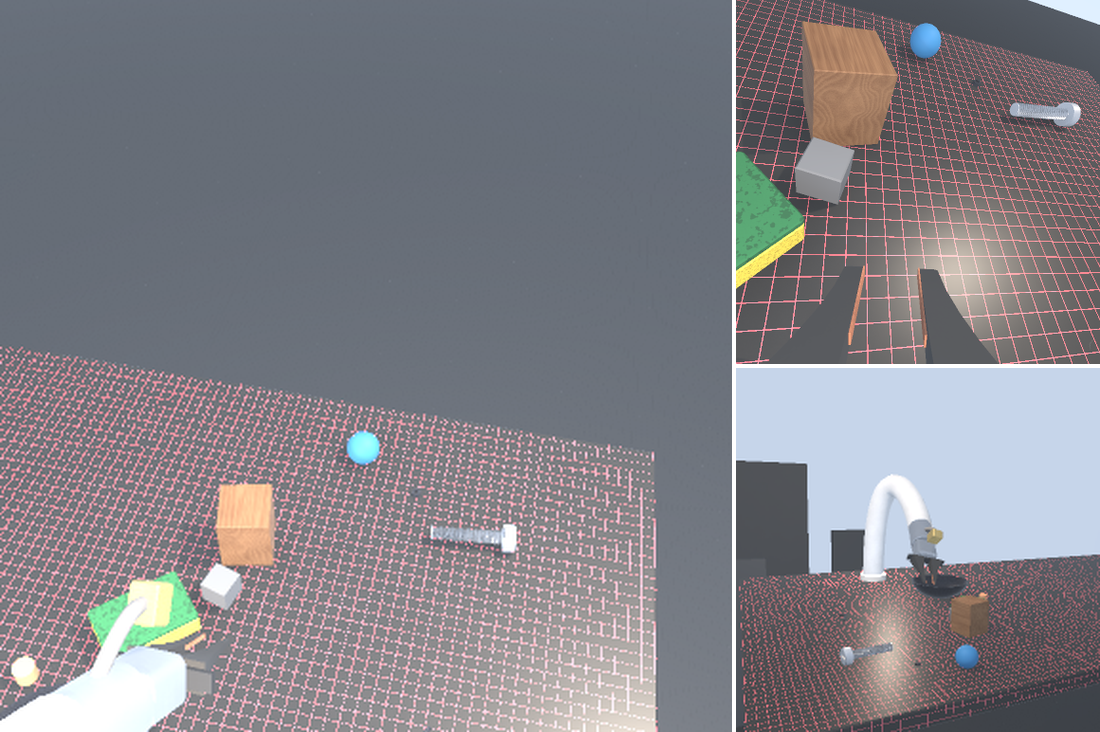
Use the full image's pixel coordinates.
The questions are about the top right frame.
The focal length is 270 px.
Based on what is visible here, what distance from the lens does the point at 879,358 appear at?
148mm

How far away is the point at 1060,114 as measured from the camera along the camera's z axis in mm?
346

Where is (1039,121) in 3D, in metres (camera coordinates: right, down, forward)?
(0.159, -0.079, 0.358)

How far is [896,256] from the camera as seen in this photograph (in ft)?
0.610

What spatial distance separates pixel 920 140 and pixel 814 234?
0.446 ft

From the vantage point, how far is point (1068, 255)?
0.239m

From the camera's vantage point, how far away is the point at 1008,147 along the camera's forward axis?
0.993ft

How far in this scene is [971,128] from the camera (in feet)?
0.988

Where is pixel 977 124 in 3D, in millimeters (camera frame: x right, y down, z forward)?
(67, -66, 309)

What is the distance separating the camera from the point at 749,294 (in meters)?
0.145

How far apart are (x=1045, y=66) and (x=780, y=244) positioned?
502mm

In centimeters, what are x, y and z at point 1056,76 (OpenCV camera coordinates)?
(23.6, -18.0, 46.5)

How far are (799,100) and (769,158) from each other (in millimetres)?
72

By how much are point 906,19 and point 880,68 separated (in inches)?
110.16

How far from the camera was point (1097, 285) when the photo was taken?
0.756 ft

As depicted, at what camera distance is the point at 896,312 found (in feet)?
0.542
